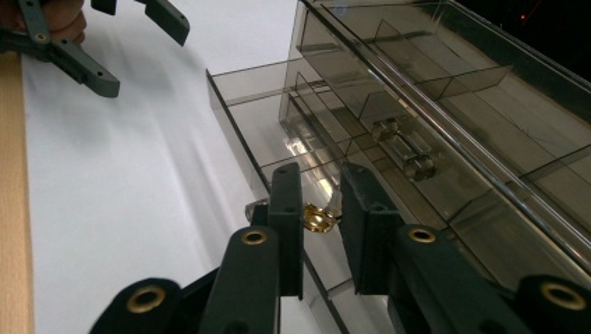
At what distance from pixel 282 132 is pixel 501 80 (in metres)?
0.167

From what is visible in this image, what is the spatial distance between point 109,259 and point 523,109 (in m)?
0.283

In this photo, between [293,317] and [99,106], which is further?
[99,106]

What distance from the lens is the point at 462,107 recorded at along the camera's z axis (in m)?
0.186

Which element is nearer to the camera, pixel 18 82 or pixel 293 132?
pixel 293 132

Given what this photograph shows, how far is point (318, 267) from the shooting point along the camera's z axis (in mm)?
187

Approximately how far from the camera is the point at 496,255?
4.64 inches

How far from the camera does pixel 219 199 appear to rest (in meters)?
0.206

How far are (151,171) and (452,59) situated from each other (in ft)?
0.798

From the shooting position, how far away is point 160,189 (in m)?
0.204

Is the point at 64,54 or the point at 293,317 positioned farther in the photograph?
the point at 64,54

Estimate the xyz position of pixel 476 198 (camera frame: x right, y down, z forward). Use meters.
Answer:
(0.071, 0.012, 0.119)

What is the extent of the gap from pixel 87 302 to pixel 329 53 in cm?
18.8

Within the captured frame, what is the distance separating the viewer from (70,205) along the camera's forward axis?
0.187 meters

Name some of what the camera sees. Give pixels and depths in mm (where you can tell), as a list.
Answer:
- small brass ring (318, 217)
- box (448, 91): 188 mm

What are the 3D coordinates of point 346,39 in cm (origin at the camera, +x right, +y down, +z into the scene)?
(2.8, -6.8, 16.2)

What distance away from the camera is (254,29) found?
35.9 centimetres

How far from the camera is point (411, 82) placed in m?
0.142
